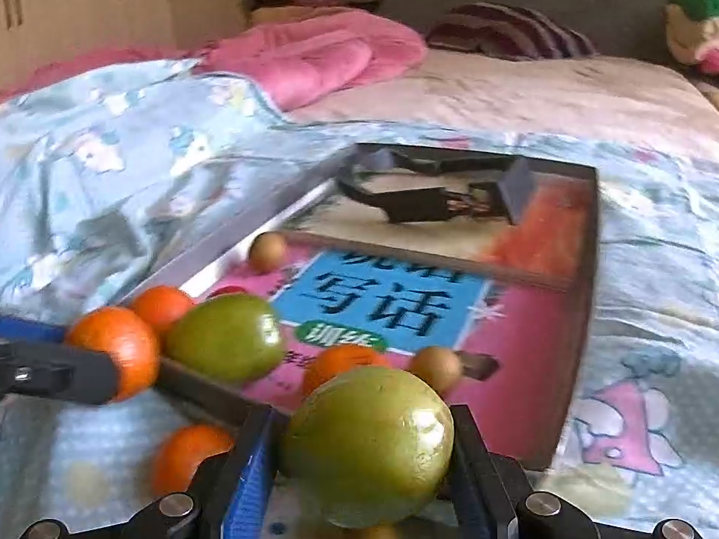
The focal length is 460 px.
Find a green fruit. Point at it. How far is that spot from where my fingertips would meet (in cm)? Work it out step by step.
Where the fingertips would meet: pixel (369, 425), depth ≈ 12.9 cm
Green fruit: pixel (366, 445), depth ≈ 9.7 cm
Ahead = object depth − fingertip depth = 9.7 − 12.9 = -3.2 cm
Right of the fingertips ≈ -0.1 cm
Down from the fingertips ≈ -0.5 cm
Total distance = √(ahead² + right² + down²) = √((-3.2)² + (-0.1)² + (-0.5)²) = 3.2 cm
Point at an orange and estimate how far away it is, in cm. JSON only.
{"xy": [113, 330], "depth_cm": 15.7}
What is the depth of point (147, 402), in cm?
18.4
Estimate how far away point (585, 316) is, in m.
0.194
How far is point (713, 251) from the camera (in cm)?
27.1
